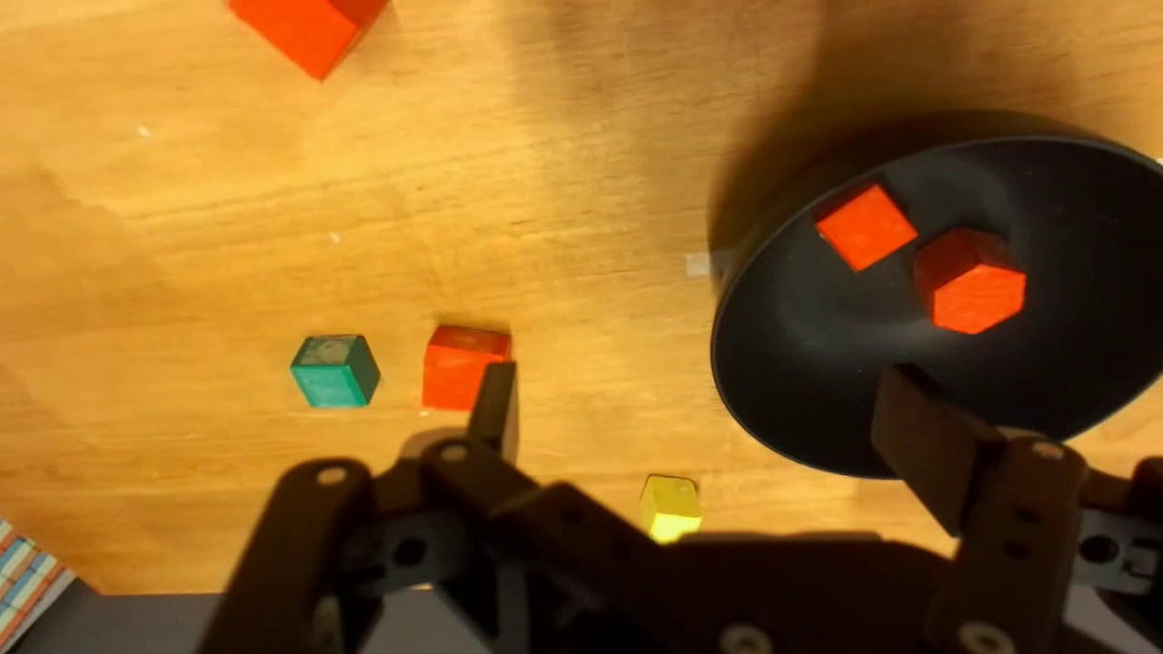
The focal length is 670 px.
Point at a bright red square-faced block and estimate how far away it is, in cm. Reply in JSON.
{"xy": [466, 348], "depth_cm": 33.7}
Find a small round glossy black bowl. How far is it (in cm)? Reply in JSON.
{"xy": [1007, 173], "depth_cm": 26.6}
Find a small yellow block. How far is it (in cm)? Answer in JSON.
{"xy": [672, 514], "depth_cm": 40.8}
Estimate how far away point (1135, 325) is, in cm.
25.4
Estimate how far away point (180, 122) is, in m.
0.288
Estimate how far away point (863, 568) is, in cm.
9.0
